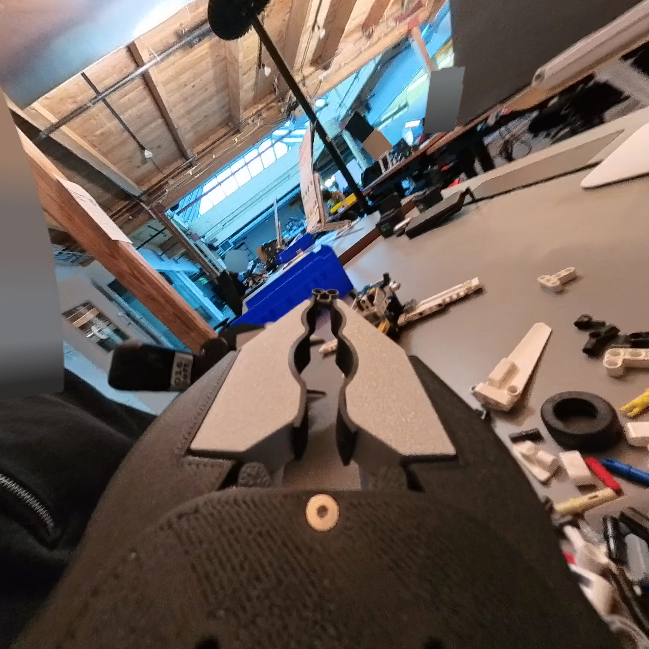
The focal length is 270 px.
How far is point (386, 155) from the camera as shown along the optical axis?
2689mm

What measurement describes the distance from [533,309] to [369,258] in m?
0.53

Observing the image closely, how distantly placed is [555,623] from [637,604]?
0.343ft

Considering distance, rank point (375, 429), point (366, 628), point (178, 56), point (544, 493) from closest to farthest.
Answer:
point (366, 628)
point (375, 429)
point (544, 493)
point (178, 56)

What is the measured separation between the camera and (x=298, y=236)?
2.08 m

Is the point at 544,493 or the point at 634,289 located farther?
the point at 634,289

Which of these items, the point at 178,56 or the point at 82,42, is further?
the point at 178,56

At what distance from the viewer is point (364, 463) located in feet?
0.25

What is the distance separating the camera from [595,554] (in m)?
0.11

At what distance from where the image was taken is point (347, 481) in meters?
0.21

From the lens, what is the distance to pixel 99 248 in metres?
1.65

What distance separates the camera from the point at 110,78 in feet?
10.30

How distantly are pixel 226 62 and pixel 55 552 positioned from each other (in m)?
5.92

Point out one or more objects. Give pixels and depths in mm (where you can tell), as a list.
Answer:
- small grey-and-blue build (377, 305): 315 mm
- white panel (516, 365): 198 mm
- black tyre (579, 419)
- blue bin (302, 284): 581 mm
- white beam (442, 298): 321 mm
- small black connector (325, 294)

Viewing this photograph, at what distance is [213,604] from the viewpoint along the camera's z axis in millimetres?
40

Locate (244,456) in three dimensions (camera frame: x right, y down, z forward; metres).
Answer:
(-0.019, 0.031, 0.063)

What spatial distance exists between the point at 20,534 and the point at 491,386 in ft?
1.12

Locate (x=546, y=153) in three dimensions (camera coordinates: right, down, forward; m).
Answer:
(0.427, -0.328, 0.524)
